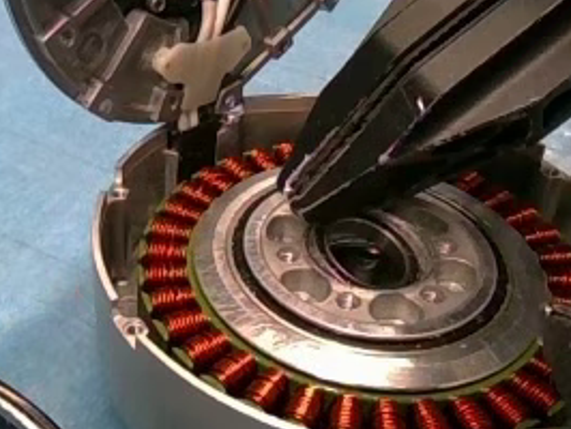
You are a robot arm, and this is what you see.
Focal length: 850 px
<question>Quick one: depth of pixel 157,299?</question>
<answer>13.3 centimetres</answer>
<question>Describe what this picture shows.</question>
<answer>A black gripper reaches over an opened round metal motor with a ring of copper coils, resting on a light blue surface.</answer>
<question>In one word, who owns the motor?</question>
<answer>Unknown</answer>
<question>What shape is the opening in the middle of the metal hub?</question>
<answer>Round</answer>
